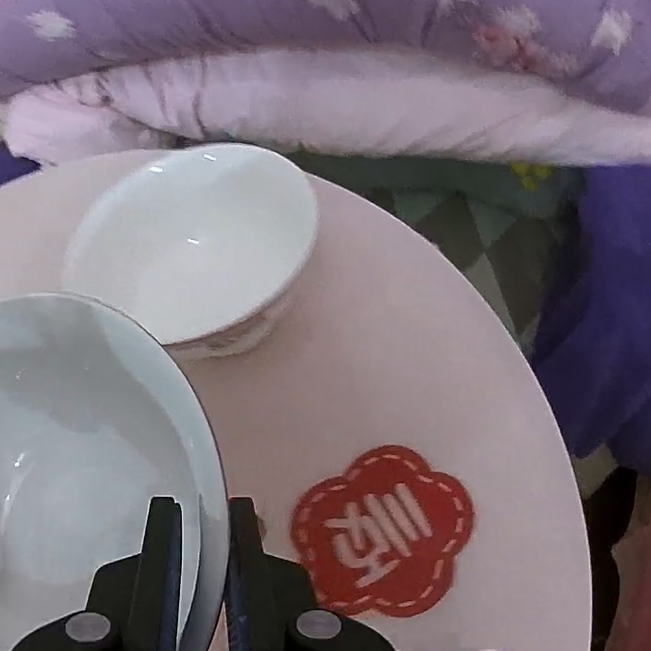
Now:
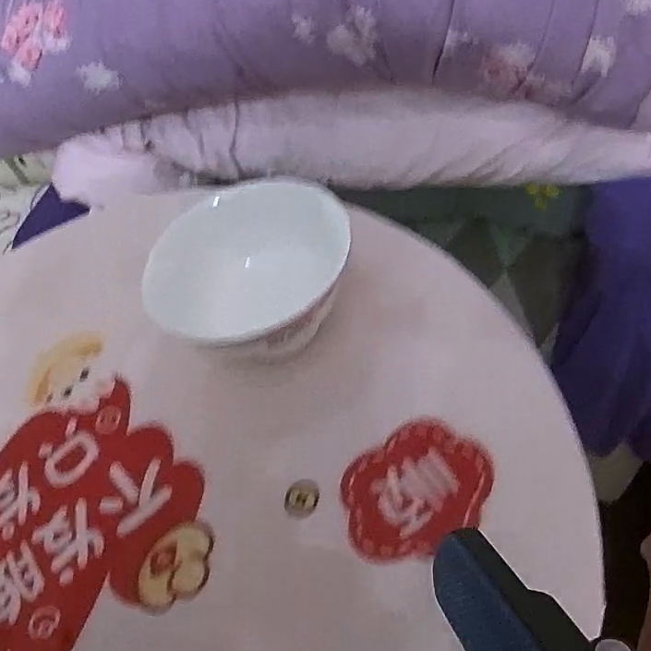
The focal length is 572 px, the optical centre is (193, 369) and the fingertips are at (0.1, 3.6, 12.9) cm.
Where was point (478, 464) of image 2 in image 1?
[455, 505]
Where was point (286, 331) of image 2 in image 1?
[238, 329]
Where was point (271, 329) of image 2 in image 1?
[219, 327]
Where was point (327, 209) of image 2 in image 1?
[292, 179]
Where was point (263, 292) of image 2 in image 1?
[215, 274]
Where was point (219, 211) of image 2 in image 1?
[168, 176]
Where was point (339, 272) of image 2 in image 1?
[304, 257]
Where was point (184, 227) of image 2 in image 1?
[130, 192]
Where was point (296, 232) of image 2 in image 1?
[256, 205]
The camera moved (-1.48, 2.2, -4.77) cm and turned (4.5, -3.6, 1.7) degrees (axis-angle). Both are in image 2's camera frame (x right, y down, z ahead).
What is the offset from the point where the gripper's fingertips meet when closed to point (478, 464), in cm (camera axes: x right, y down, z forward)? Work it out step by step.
Same point in image 1: (455, 505)
Lens distortion: large, but it has little effect on this depth
Without the rotation = (455, 505) rotated by (-4.5, 3.6, -1.7) degrees = (511, 550)
Disparity in y = 550 − 464 = 86 px
Pixels from centre = 550 − 369 = 181 px
Depth = (focal length × move down − pixels from centre × move ahead) ÷ disparity = (572 × 2.2 − 181 × (-4.77)) ÷ 86 = (1258.4 − (-863.37)) ÷ 86 = 2121.77 ÷ 86 = 24.7 cm
Right of the camera ≈ 13.7 cm
Down from the camera ≈ 4.5 cm
Offset = (right, down, depth) − fingertips = (13.7, 4.5, 24.7) − (0.1, 3.6, 12.9) = (13.6, 0.9, 11.8) cm
Between the fingers? no
